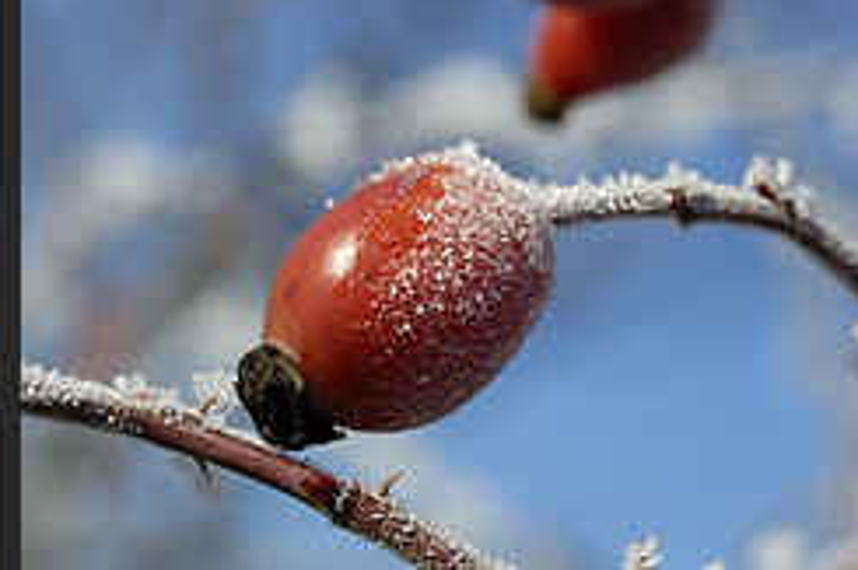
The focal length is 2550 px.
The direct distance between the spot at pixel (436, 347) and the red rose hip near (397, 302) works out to 3 mm.
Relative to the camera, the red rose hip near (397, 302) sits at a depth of 137 mm.
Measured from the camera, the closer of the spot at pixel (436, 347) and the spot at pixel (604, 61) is the spot at pixel (436, 347).
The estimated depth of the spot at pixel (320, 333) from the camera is 137 mm.
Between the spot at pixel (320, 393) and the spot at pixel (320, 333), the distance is 3 mm.
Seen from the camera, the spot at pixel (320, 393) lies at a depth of 138 mm.
